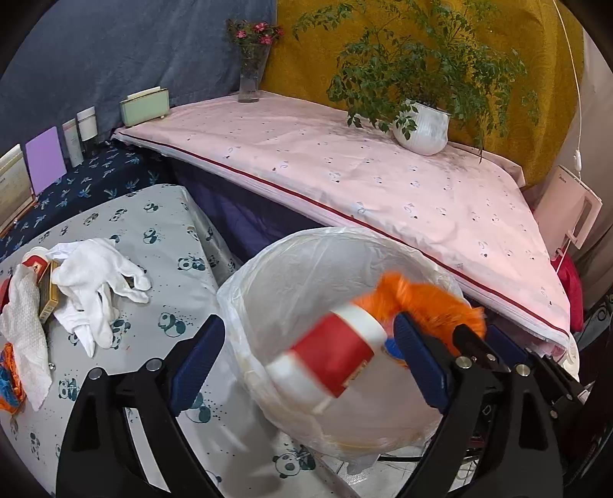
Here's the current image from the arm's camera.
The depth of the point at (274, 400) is 14.2 cm.
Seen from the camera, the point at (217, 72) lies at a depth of 81.8 cm.
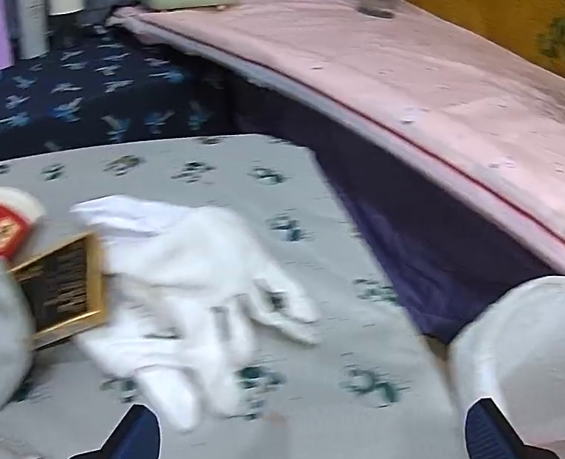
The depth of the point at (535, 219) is 35.5 cm.
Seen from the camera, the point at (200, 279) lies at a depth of 23.4 cm.
